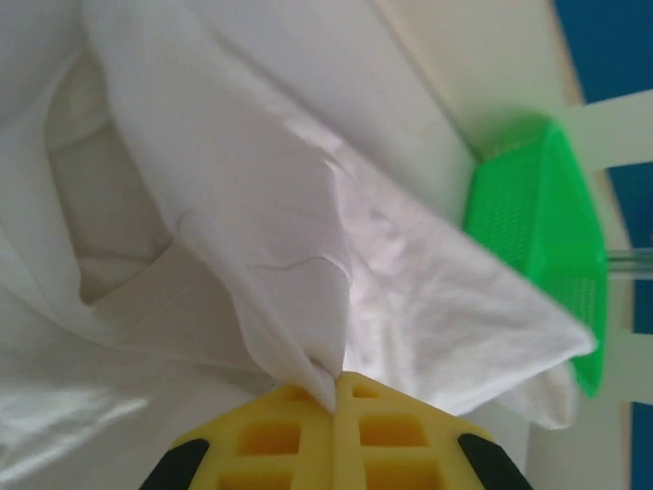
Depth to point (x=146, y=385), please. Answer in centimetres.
21.1
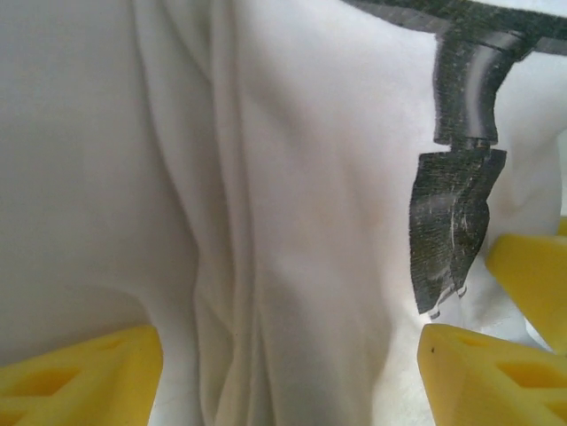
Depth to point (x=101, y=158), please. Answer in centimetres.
8.4
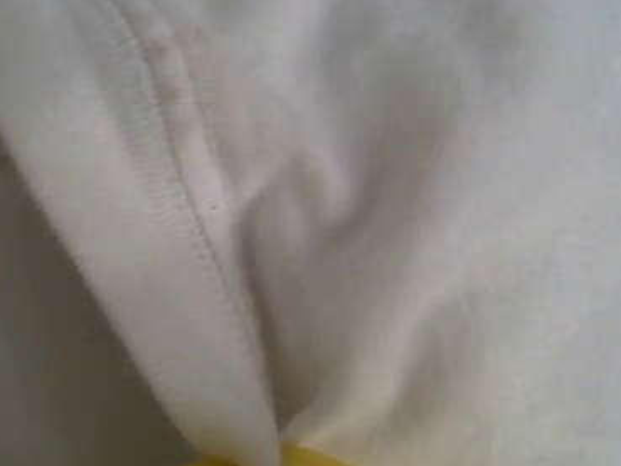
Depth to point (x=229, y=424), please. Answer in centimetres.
8.6
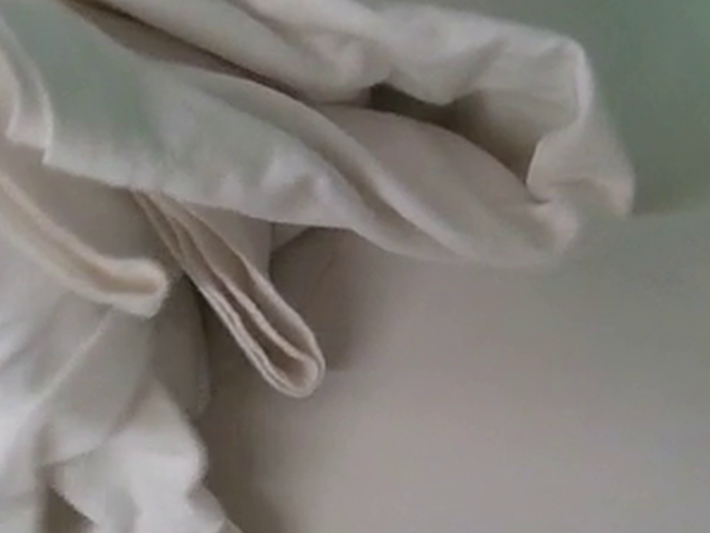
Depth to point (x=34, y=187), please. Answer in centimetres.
19.6
